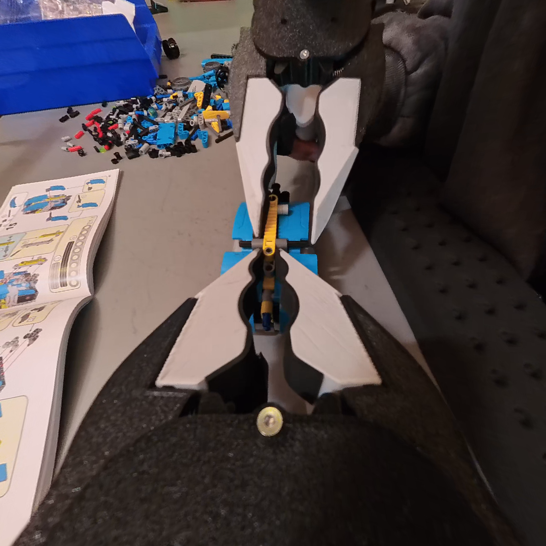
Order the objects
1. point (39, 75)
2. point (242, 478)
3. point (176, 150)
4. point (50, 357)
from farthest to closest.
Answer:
point (39, 75), point (176, 150), point (50, 357), point (242, 478)

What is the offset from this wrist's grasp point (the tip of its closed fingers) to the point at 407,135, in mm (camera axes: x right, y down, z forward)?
(151, -139, 104)

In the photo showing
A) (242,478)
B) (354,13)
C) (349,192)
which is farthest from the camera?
(349,192)

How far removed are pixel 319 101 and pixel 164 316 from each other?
194 millimetres

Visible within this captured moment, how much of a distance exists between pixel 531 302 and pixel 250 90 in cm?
25.0

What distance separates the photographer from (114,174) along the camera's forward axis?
291mm

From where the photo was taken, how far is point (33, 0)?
35.8 centimetres

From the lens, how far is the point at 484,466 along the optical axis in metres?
0.133

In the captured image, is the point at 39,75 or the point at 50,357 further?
the point at 39,75

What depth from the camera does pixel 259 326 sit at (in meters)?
0.152

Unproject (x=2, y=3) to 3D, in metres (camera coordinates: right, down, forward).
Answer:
(-0.416, -0.415, 0.353)

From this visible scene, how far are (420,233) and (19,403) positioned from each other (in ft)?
1.073

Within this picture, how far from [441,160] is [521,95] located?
0.312 ft

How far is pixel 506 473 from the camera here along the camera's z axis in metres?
0.125

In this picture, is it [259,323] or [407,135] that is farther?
[407,135]

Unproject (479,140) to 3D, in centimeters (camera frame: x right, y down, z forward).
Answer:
(16.2, -10.4, 18.0)

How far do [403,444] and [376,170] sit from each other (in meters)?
0.269

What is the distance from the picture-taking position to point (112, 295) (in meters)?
0.205

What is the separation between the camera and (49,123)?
1.216 feet

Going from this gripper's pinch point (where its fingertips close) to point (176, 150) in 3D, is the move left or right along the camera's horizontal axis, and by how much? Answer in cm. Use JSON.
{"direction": "left", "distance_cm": 13.0}

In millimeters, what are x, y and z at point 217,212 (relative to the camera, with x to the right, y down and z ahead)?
(-61, -67, 255)

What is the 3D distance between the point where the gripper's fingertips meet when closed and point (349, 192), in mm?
152

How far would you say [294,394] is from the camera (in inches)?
6.31

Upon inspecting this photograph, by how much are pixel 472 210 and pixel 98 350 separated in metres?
0.332

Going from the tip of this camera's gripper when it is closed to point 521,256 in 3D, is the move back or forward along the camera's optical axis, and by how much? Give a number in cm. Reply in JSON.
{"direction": "forward", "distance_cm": 3.3}

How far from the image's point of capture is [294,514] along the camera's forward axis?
3.9 centimetres

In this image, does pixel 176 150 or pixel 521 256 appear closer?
pixel 521 256
